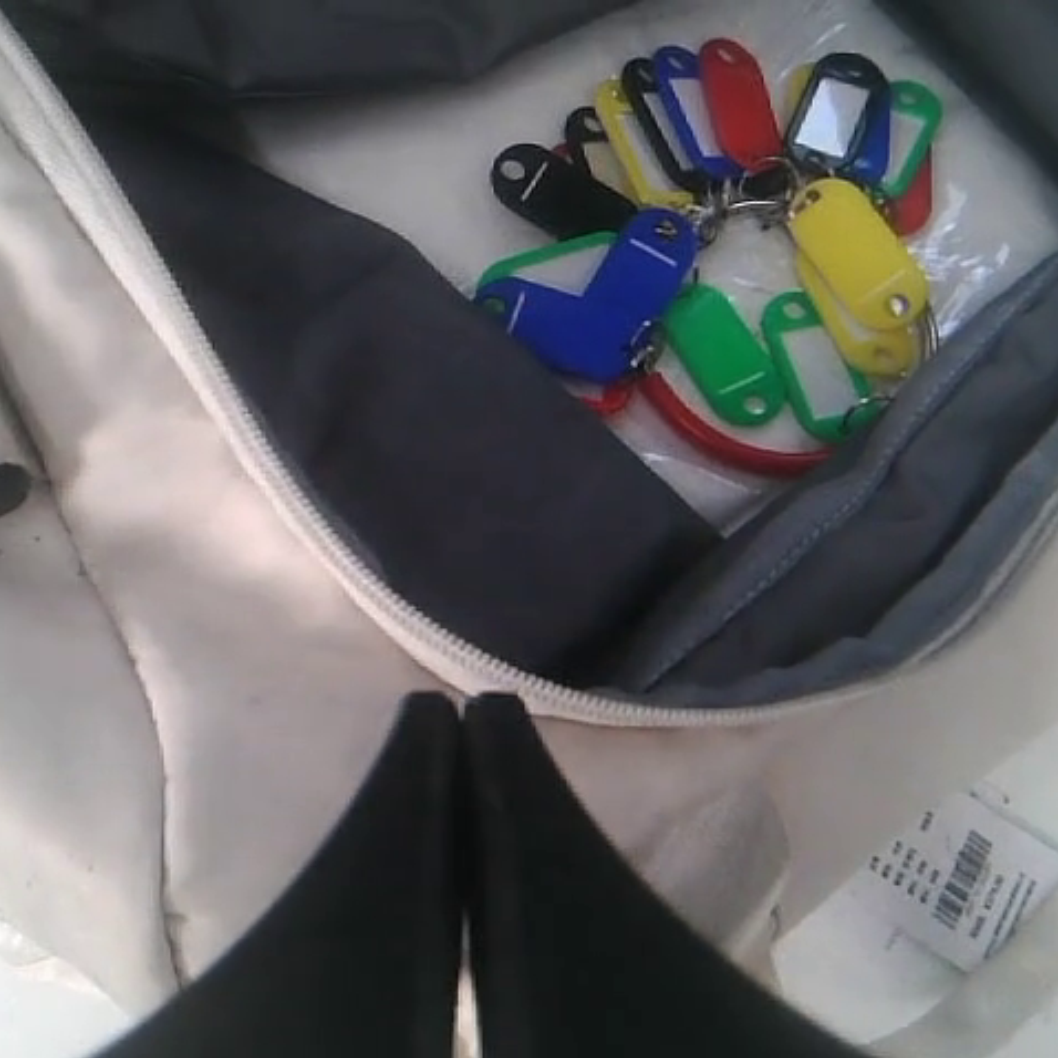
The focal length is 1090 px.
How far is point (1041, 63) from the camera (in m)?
0.327
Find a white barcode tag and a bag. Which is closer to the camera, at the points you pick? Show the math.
White barcode tag: at (966, 875), depth ≈ 32.6 cm
Bag: at (262, 492), depth ≈ 16.8 cm
Compare the depths: 16.8 < 32.6
Closer to the camera: bag
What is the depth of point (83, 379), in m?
0.175
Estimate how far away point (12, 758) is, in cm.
15.3
